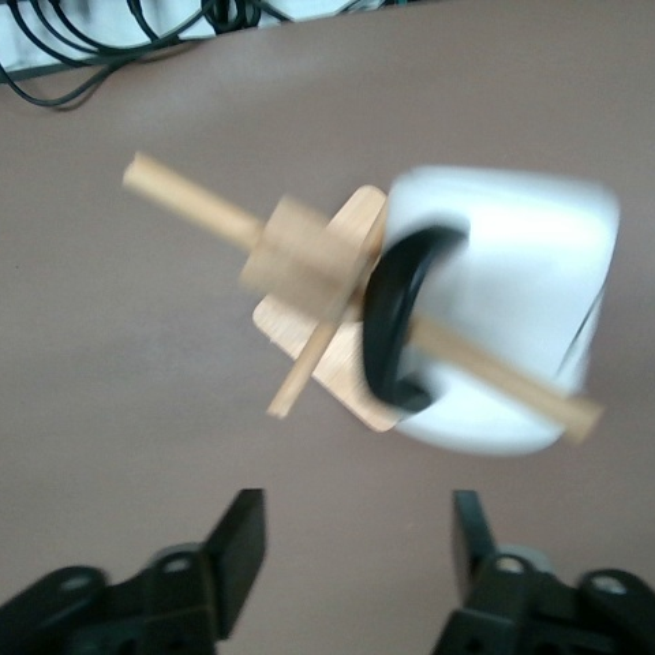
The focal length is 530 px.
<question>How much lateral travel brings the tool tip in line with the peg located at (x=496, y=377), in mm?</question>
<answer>41mm to the right, more or less.</answer>
